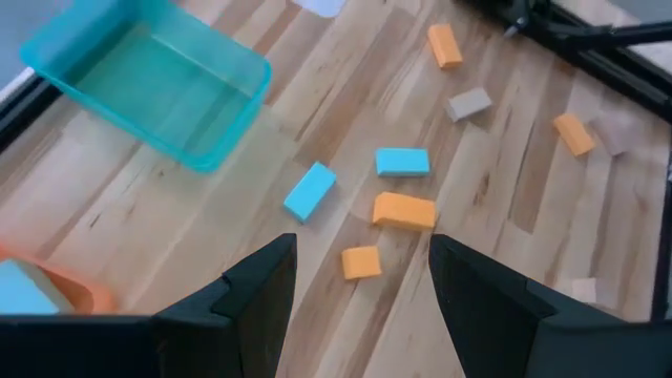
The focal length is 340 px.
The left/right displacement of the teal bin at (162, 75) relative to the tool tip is 206 millimeters to the left.
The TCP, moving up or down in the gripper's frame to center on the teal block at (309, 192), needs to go 68 millimeters down.
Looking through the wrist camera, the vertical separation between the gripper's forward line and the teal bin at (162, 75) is 50 millimeters up.
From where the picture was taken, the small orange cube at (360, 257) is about 338 millimeters away.
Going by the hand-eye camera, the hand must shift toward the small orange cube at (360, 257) down.
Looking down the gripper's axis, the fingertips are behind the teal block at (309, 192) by 242 millimeters.
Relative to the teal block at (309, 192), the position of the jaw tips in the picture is lower.
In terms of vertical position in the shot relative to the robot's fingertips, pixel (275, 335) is further down.
